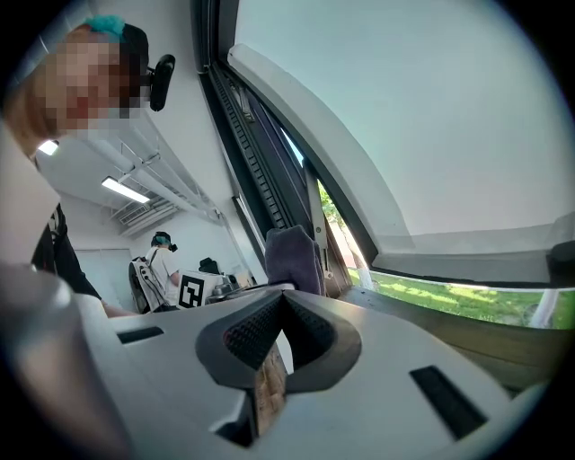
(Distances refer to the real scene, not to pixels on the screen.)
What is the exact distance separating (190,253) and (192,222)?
791 millimetres

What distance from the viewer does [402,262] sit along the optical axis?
0.698 feet

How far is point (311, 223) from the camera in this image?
0.892ft

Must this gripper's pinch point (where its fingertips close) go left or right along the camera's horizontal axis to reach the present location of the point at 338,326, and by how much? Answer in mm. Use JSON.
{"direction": "right", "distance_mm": 33}

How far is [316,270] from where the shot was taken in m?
0.194

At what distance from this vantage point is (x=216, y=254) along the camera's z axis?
10.061 ft

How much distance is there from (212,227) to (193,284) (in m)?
3.392

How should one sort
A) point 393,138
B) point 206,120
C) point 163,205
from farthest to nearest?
point 163,205
point 206,120
point 393,138

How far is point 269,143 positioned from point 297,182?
0.346ft

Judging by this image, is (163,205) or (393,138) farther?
(163,205)

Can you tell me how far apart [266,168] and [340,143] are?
150mm

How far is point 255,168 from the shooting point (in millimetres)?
243

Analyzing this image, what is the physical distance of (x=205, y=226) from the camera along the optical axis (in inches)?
121.07

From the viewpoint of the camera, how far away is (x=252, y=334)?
0.231ft

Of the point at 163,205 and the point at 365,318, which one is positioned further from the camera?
the point at 163,205

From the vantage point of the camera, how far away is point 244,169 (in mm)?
266

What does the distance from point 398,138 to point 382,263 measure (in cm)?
23.5

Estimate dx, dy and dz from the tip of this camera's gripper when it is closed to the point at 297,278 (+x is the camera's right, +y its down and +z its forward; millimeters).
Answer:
(23, 25, 93)

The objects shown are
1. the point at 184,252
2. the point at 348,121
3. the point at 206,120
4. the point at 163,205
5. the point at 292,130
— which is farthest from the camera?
the point at 184,252

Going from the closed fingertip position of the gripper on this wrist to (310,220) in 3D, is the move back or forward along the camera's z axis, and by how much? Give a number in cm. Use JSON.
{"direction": "forward", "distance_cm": 16.6}

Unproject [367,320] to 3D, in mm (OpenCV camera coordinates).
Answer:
(44, 52, 60)

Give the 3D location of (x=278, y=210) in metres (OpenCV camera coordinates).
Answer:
(-0.017, -0.029, 0.247)

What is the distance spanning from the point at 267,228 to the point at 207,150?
855 mm

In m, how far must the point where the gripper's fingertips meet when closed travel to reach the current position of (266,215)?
0.182

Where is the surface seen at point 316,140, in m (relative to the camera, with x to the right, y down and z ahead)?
(0.064, -0.186, 0.261)

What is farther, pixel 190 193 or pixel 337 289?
pixel 190 193

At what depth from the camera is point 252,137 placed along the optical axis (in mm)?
239
